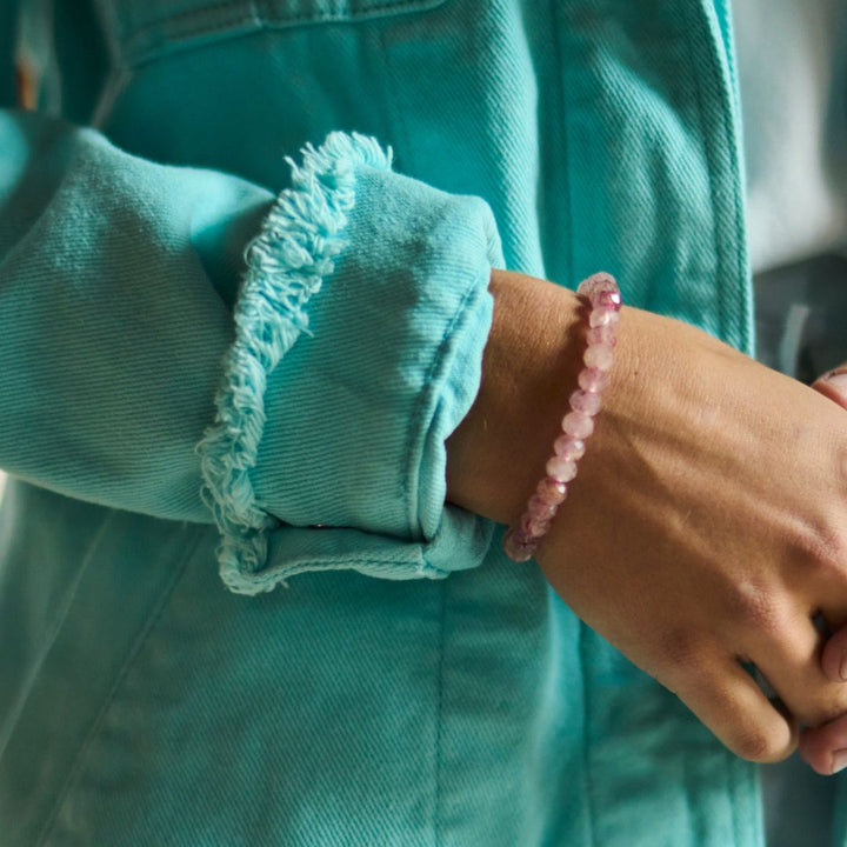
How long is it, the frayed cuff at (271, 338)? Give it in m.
0.108
